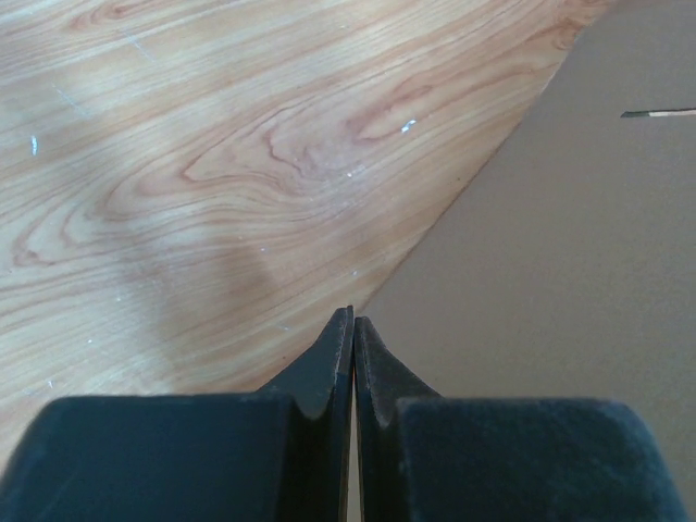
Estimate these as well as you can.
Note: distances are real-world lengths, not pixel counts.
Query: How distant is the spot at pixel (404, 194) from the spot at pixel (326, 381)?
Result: ~15.5 cm.
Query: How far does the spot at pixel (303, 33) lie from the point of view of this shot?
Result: ~19.2 cm.
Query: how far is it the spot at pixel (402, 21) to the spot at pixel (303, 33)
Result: ~5.0 cm.
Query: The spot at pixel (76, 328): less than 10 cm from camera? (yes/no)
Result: No.
